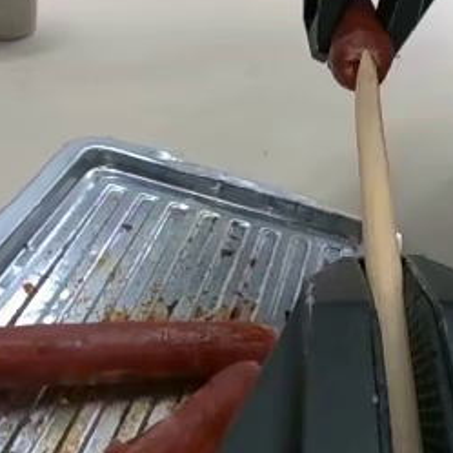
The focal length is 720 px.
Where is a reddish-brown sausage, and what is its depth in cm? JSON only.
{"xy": [79, 353], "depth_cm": 20.5}
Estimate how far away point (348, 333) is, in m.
0.073
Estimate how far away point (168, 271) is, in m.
0.260
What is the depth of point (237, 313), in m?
0.249
